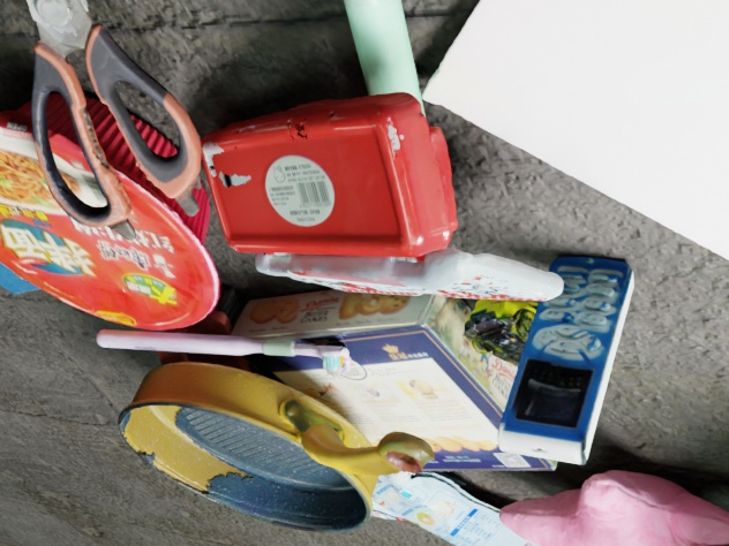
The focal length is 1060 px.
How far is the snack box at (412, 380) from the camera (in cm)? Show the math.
Edges: (233, 327), (523, 343)
Real span ≈ 21.0 cm
Span in the image = √((523 − 233)² + (343 − 327)²) = 290 px
Depth = focal length × real span / span in the image = 1060 × 21.0 / 290 = 76.8 cm
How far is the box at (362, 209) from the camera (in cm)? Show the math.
Edges: (203, 141), (561, 292)
Real span ≈ 20.7 cm
Span in the image = √((561 − 203)² + (292 − 141)²) = 389 px
Depth = focal length × real span / span in the image = 1060 × 20.7 / 389 = 56.4 cm
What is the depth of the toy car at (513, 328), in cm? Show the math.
Edges: (464, 335), (591, 335)
Real span ≈ 8.0 cm
Span in the image = 591 − 464 = 127 px
Depth = focal length × real span / span in the image = 1060 × 8.0 / 127 = 66.8 cm
